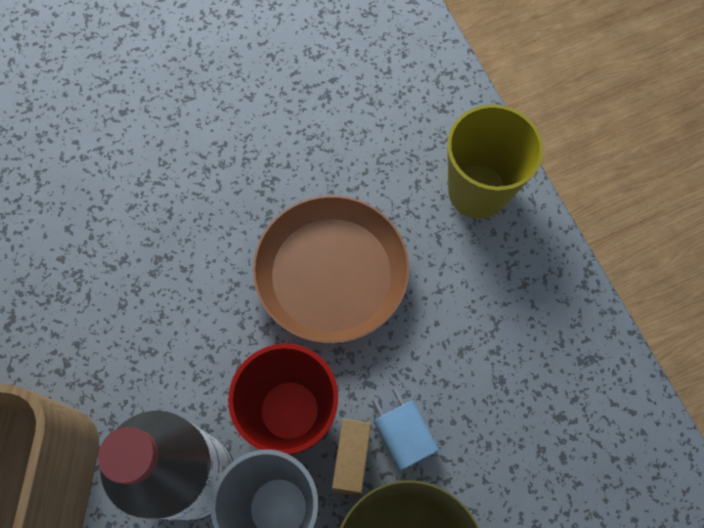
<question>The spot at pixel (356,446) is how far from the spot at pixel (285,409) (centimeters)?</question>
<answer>9.1 centimeters</answer>
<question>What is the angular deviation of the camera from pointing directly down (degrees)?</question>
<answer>19 degrees</answer>
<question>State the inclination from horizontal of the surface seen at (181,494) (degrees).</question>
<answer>64 degrees</answer>
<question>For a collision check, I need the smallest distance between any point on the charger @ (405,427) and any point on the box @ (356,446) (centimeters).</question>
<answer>0.6 centimeters</answer>
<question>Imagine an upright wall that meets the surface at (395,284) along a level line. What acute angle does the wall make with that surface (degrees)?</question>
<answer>38 degrees</answer>
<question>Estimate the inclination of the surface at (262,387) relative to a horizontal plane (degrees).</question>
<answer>70 degrees</answer>
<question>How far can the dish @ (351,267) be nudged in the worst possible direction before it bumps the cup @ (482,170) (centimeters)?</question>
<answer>5.9 centimeters</answer>
